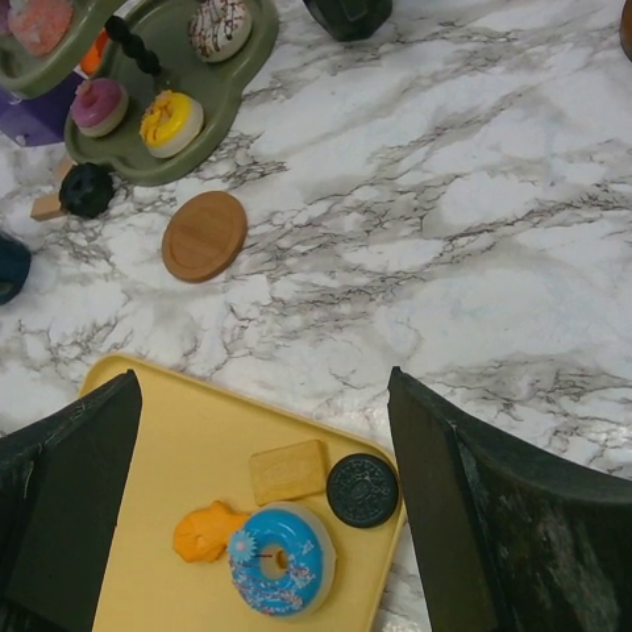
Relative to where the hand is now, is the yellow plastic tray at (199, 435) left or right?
Left
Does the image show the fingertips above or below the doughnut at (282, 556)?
Above
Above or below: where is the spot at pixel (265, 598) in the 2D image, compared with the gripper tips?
Below
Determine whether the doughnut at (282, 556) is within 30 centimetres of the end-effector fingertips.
Yes
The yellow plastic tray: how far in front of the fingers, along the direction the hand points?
11.2 centimetres
